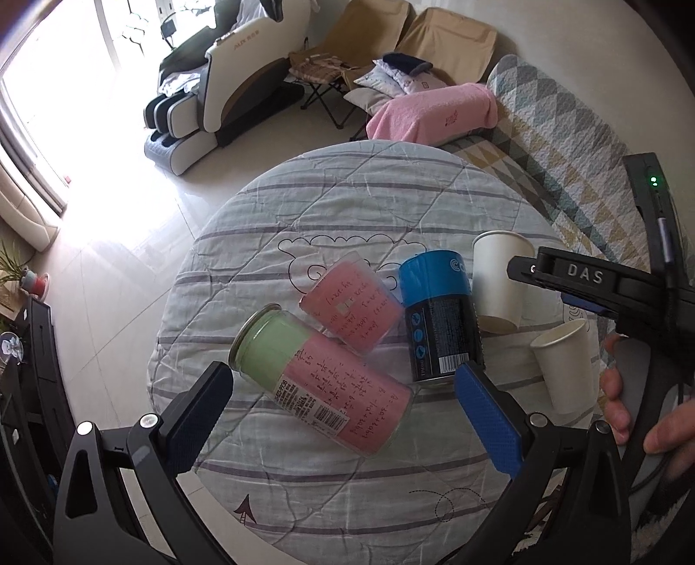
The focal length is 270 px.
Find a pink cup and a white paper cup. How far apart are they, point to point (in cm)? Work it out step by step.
Pink cup: at (351, 300), depth ≈ 20.4 cm
White paper cup: at (498, 297), depth ≈ 21.4 cm
Difference across the image ≈ 13.6 cm
Depth difference = 21.4 - 20.4 = 1.0 cm
Total distance = sqrt(difference across the image^2 + depth difference^2) = sqrt(13.6^2 + 1.0^2) = 13.6 cm
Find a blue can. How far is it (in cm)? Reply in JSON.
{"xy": [435, 289], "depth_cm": 21.0}
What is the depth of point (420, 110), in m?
0.679
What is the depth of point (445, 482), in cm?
18.8
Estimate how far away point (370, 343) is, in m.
0.205
